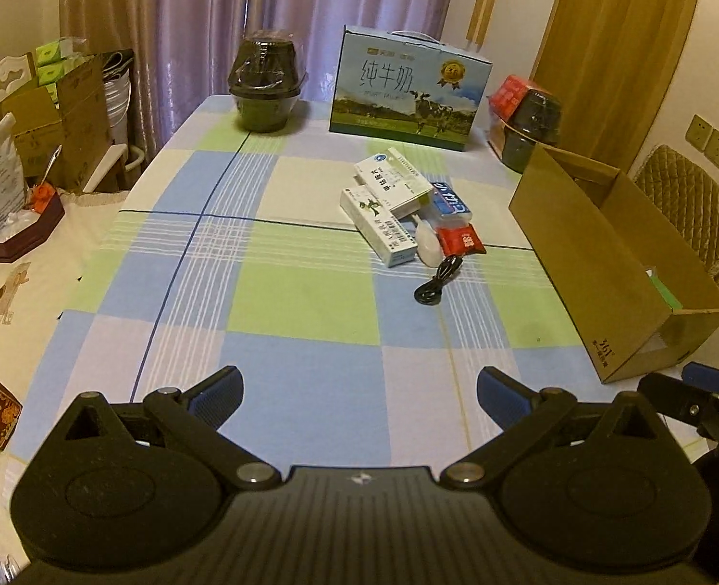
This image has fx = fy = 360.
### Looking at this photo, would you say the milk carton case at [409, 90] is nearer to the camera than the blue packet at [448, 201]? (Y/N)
N

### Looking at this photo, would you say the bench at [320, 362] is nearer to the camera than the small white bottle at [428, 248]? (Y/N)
Y

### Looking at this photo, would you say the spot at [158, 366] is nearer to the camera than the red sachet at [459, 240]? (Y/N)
Y

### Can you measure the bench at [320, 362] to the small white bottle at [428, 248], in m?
about 0.196 m

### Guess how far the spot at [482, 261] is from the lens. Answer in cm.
about 44.8 cm

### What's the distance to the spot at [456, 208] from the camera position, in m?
about 0.461 m

